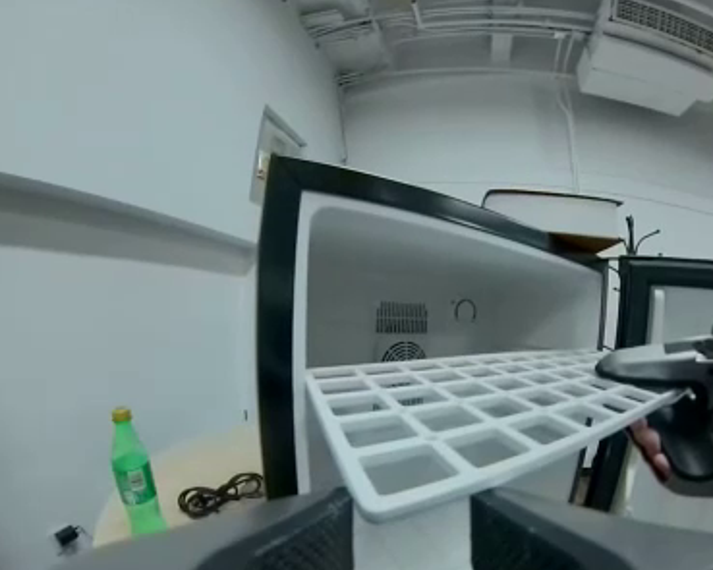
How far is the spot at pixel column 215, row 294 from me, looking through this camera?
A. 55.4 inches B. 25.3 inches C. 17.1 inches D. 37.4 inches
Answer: A. 55.4 inches
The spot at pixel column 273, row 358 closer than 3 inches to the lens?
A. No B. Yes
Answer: A. No
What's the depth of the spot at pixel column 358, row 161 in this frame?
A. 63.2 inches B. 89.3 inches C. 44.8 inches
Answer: B. 89.3 inches
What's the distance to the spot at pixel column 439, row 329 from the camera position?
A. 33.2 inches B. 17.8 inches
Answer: B. 17.8 inches
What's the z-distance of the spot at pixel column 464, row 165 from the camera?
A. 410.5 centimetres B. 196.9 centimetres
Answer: B. 196.9 centimetres
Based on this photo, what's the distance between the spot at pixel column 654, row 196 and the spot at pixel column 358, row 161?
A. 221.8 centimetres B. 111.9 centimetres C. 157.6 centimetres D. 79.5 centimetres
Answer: A. 221.8 centimetres
